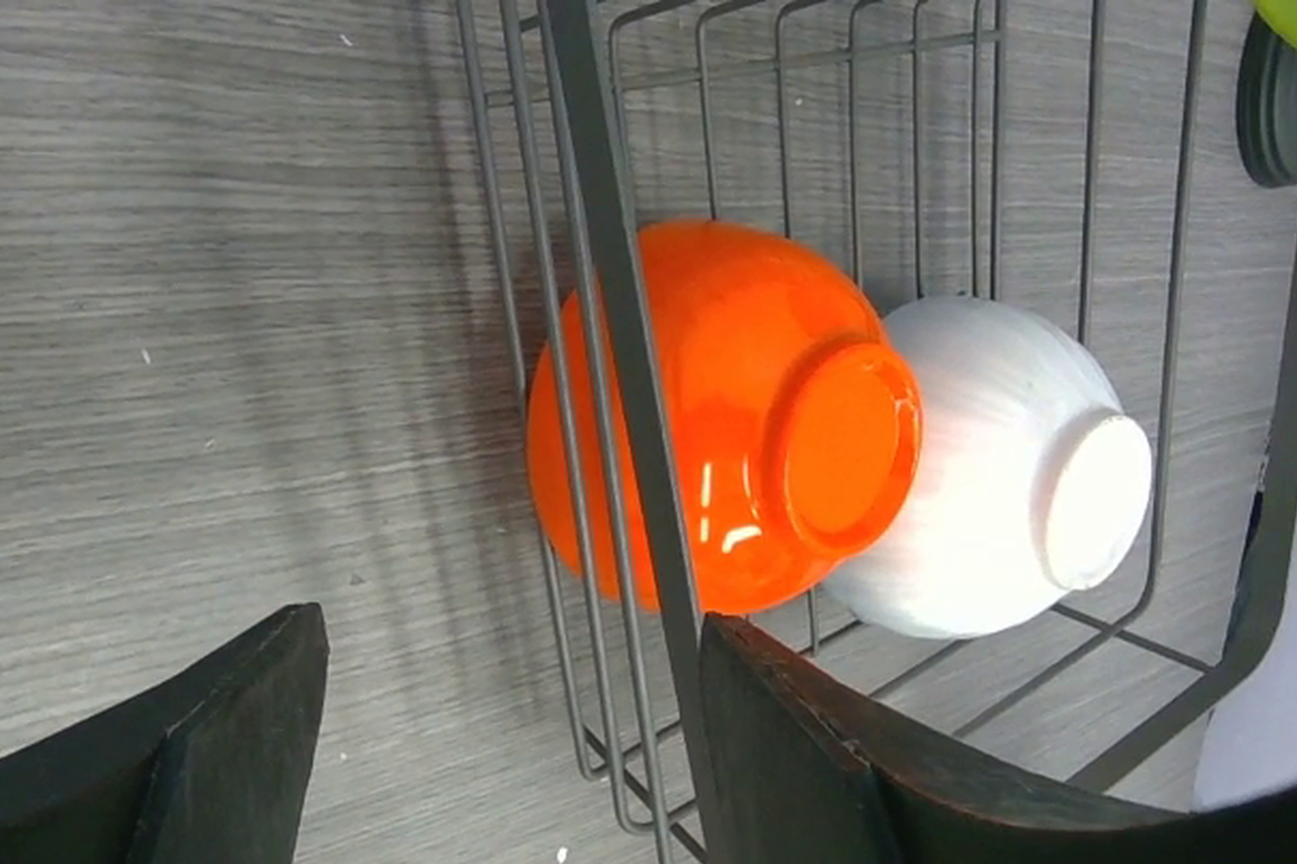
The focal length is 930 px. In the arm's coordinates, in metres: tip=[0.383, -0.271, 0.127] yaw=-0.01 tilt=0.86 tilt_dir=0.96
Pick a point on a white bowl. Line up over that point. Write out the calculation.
White bowl: at (1015, 530)
Spot straight below the gripper: (284, 521)
Gap right in the picture ≈ 0.189 m
Gap up in the picture ≈ -0.010 m
Picture right, in the arm's axes = (cos(yaw), sin(yaw)) = (cos(-0.01), sin(-0.01)) = (1.000, -0.010)
Picture up, in the arm's axes = (-sin(yaw), cos(yaw)) = (0.010, 1.000)
Move = gap right × picture right + gap up × picture up = 0.189 × (1.000, -0.010) + (-0.010) × (0.010, 1.000) = (0.189, -0.012) m
Target = tip + move = (0.383, -0.271) + (0.189, -0.012) = (0.572, -0.283) m
Length of the move = √(0.189² + (-0.012)²) = 0.189 m
Lined up to begin with (within 0.02 m)? 0.189 ≥ 0.02, so no
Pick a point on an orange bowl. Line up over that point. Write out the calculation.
Orange bowl: at (794, 408)
Spot straight below the gripper: (284, 521)
Gap right in the picture ≈ 0.090 m
Gap up in the picture ≈ 0.030 m
Picture right, in the arm's axes = (cos(yaw), sin(yaw)) = (cos(-0.01), sin(-0.01)) = (1.000, -0.010)
Picture up, in the arm's axes = (-sin(yaw), cos(yaw)) = (0.010, 1.000)
Move = gap right × picture right + gap up × picture up = 0.090 × (1.000, -0.010) + 0.030 × (0.010, 1.000) = (0.090, 0.029) m
Target = tip + move = (0.383, -0.271) + (0.090, 0.029) = (0.473, -0.242) m
Length of the move = √(0.090² + 0.029²) = 0.095 m
Lined up to begin with (within 0.02 m)? 0.095 ≥ 0.02, so no
